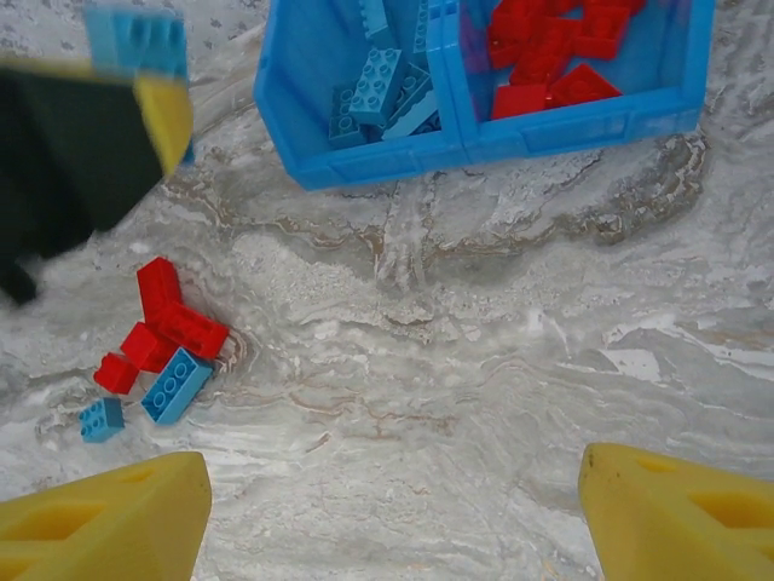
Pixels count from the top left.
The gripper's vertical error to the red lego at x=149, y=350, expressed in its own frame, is 0.161 m down.
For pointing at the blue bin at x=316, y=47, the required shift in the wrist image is up.
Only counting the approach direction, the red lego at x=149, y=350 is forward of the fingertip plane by 0.298 m.
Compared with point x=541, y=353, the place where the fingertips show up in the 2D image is lower.
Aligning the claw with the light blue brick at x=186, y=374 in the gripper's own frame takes 0.180 m left and 0.175 m down.
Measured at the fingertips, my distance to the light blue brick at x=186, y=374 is 0.376 m.
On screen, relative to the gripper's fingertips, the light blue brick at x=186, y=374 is higher.
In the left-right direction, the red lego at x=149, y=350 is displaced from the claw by 0.220 m left.
